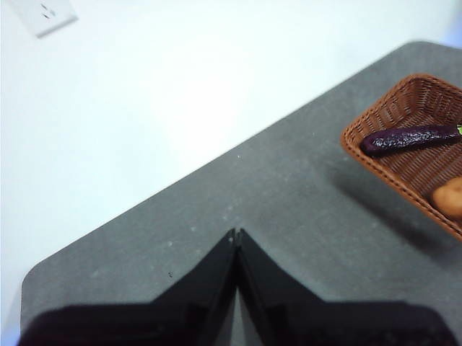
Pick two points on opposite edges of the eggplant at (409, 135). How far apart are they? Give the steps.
True size ≈ 3.8 cm
Edges: (408, 127), (412, 148)
Size in pixels = √((412 - 408)² + (148 - 127)²) = 21 px
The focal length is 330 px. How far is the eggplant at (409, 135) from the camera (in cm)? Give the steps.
Depth = focal length · true size / size in pixels = 330 · 3.8 / 21 = 59.7 cm
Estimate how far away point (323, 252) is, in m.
0.642
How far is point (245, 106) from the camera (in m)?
0.915
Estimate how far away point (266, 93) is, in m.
0.925
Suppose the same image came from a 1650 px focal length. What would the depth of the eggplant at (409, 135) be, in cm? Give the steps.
Depth = focal length · true size / size in pixels = 1650 · 3.8 / 21 = 298.6 cm
